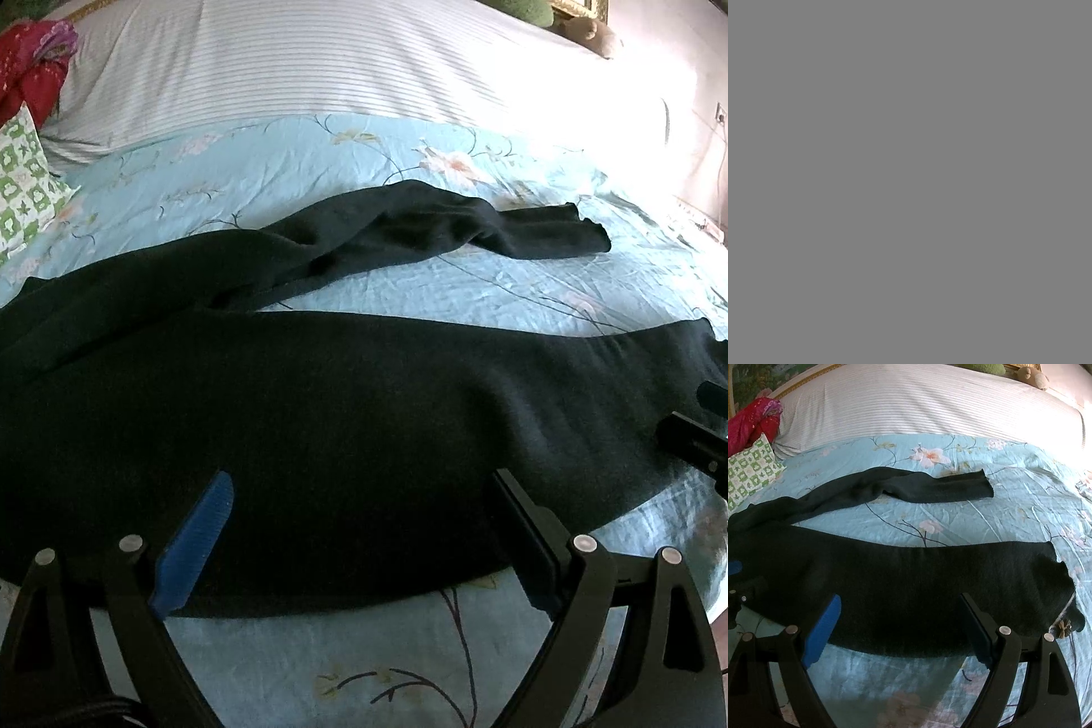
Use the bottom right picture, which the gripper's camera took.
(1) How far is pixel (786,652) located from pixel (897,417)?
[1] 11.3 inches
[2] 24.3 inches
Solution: 2
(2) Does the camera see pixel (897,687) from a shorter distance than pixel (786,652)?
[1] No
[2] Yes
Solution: 1
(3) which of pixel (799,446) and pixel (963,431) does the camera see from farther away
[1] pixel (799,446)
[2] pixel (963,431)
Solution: 1
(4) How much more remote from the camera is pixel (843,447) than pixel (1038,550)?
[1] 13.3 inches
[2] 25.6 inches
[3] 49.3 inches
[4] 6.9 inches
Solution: 1
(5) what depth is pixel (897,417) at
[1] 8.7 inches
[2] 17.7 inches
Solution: 2
